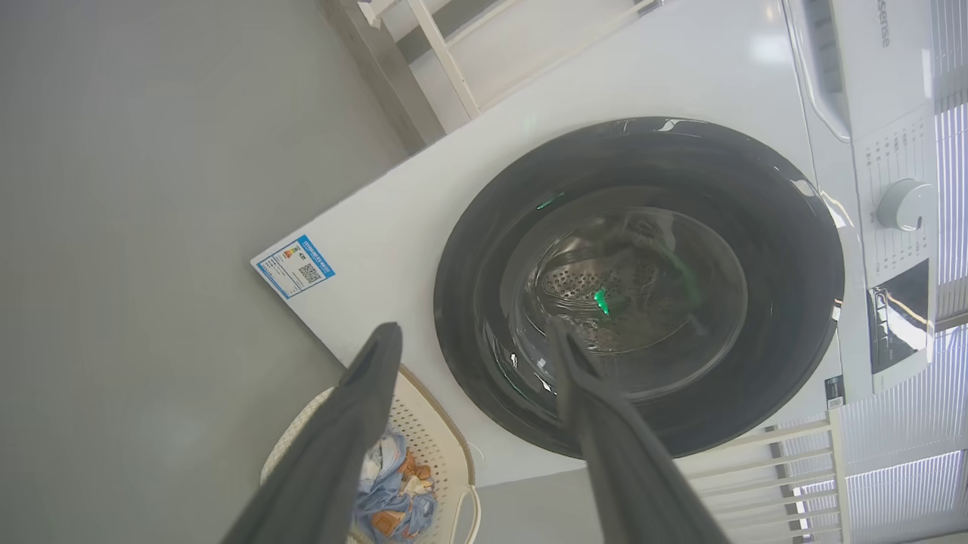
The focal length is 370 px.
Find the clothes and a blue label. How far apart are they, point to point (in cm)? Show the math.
Clothes: at (393, 499), depth ~ 54.6 cm
Blue label: at (293, 265), depth ~ 53.1 cm
Offset in the image plane ~ 37.5 cm
Depth offset = 54.6 - 53.1 = 1.5 cm
Total distance = sqrt(offset in the image plane**2 + depth offset**2) = sqrt(37.5**2 + 1.5**2) = 37.5 cm
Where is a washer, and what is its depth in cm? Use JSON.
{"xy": [424, 196], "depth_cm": 45.2}
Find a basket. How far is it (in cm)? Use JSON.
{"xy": [447, 446], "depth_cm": 65.4}
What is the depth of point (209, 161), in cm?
56.9
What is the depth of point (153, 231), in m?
0.459
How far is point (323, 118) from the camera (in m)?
0.871
